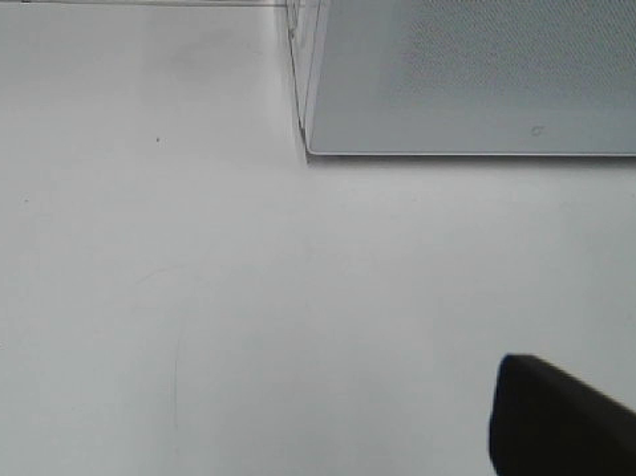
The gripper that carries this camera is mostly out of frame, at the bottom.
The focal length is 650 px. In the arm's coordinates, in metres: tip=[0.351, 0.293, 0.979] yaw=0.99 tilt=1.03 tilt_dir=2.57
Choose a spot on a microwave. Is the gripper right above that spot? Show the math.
Microwave: at (398, 76)
Going straight down, the gripper lands: below the picture
Gap right in the picture ≈ 0.115 m
Gap up in the picture ≈ 0.364 m
Picture right, in the arm's axes = (cos(yaw), sin(yaw)) = (cos(0.99), sin(0.99)) = (0.549, 0.836)
Picture up, in the arm's axes = (-sin(yaw), cos(yaw)) = (-0.836, 0.549)
Move = gap right · picture right + gap up · picture up = 0.115 · (0.549, 0.836) + 0.364 · (-0.836, 0.549) = (-0.241, 0.296) m
Goal = tip + move = (0.351, 0.293) + (-0.241, 0.296) = (0.110, 0.589) m
Distance to move = √((-0.241)² + 0.296²) = 0.382 m
Lined up (within 0.02 m)? 0.382 ≥ 0.02, so no
